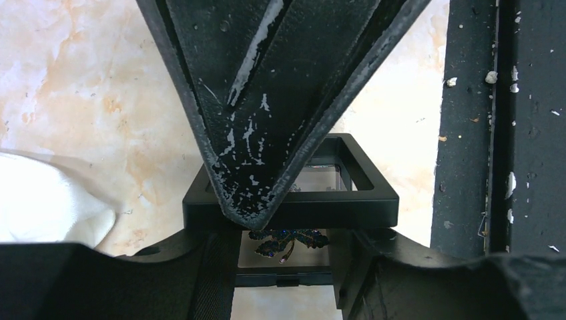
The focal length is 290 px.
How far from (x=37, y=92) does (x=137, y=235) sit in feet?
0.404

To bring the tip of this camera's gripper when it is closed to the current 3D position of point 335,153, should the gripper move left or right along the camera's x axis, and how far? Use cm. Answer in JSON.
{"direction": "right", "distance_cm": 2.4}

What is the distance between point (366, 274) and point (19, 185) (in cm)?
21.0

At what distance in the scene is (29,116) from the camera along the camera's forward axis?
19.0cm

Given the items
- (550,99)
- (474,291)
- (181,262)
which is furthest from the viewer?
(550,99)

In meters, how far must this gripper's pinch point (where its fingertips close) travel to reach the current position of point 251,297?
0.062

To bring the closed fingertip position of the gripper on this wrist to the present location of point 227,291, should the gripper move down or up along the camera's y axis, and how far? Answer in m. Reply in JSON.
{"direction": "down", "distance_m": 0.029}

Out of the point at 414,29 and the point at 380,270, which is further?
the point at 414,29

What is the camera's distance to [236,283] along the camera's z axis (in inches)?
6.27

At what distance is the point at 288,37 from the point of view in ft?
0.208

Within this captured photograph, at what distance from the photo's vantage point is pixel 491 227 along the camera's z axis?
0.172 m

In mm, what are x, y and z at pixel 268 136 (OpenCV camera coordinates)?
(-5, -6, 73)

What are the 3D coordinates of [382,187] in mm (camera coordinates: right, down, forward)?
(32, 9, 98)

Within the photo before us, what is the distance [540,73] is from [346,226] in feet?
0.564

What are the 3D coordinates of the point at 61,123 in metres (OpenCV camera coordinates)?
(-0.149, -0.024, 0.188)

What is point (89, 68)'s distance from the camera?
7.65 inches

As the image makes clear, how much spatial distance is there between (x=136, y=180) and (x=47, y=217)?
0.166 feet

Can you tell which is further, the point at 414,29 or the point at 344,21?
the point at 414,29

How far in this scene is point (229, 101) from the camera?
6.9 cm

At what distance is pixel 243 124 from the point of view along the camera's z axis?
7.1 centimetres

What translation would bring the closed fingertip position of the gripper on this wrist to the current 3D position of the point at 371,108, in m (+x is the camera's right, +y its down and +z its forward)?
(0.051, -0.051, 0.028)

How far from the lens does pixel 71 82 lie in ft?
0.634

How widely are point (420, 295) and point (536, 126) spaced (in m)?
0.172

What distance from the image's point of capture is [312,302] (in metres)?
0.159

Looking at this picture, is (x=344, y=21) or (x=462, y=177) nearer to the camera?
(x=344, y=21)

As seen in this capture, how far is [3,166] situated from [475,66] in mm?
313

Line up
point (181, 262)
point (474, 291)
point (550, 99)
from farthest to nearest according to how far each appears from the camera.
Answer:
point (550, 99), point (181, 262), point (474, 291)
